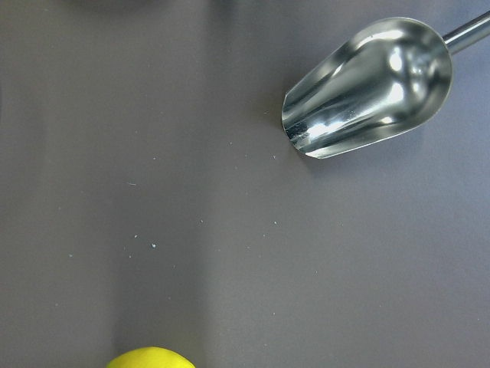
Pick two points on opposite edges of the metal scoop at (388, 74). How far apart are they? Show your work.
Physical size ≈ 9.8 cm
Edges: (365, 27), (415, 127)
Apparent size = √((415 − 365)² + (127 − 27)²) = 112 px
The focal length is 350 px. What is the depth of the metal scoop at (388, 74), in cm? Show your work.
Distance from the camera = focal length × physical size / apparent size = 350 × 9.8 / 112 = 30.6 cm
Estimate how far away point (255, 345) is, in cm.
33.9
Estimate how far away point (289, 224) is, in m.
0.340
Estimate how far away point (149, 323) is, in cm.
33.8
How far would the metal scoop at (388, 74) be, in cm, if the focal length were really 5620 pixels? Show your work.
Distance from the camera = focal length × physical size / apparent size = 5620 × 9.8 / 112 = 491.8 cm
